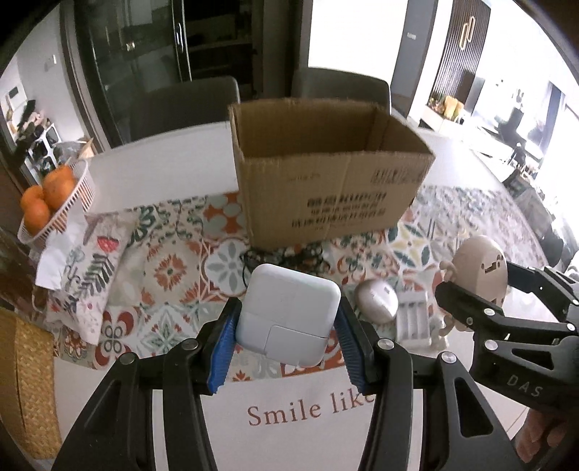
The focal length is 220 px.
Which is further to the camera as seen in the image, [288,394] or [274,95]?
[274,95]

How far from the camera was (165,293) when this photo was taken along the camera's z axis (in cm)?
26.4

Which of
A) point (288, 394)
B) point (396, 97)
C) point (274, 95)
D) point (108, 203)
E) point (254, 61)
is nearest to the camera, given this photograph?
point (288, 394)

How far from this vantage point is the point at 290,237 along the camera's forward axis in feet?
0.931

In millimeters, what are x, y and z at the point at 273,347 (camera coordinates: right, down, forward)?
(-6, 45, 92)

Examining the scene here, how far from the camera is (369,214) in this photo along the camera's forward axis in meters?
0.278

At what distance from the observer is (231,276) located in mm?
285

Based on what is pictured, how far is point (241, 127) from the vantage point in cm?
27.8

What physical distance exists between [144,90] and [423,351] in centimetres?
182.2

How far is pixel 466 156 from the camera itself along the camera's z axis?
1.771 ft

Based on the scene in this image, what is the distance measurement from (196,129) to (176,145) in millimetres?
85

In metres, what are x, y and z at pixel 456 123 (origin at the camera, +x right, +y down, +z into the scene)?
(1.927, -1.401, 1.689)

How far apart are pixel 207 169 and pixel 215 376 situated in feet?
1.371

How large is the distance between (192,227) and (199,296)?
116 millimetres

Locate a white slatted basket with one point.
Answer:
(78, 201)

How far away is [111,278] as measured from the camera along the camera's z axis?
246 millimetres

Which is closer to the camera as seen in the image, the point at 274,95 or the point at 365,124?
the point at 365,124

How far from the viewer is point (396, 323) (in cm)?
24.7
